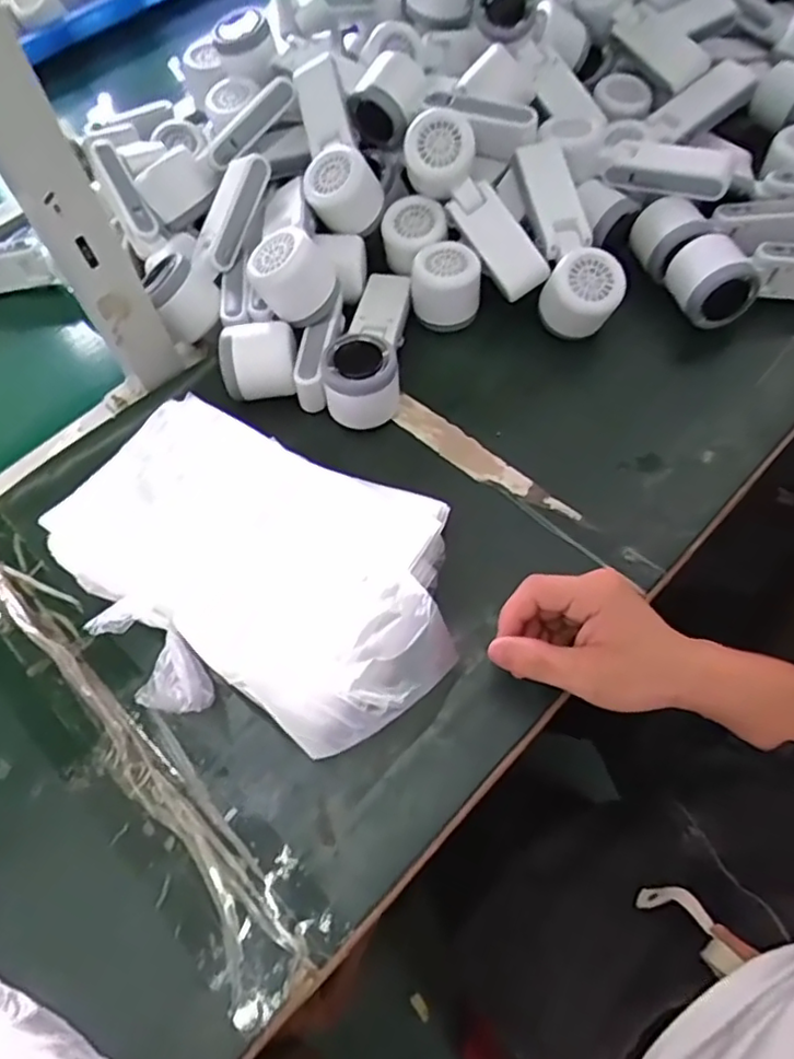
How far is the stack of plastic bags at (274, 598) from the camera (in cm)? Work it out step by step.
Edge pixels: (55, 505), (447, 675)
Physical size ≈ 28.1 cm
Apparent size = √((447 − 55)² + (675 − 505)²) = 427 px
Focal length ≈ 680 px
Distance = focal length × physical size / apparent size = 680 × 28.1 / 427 = 44.7 cm
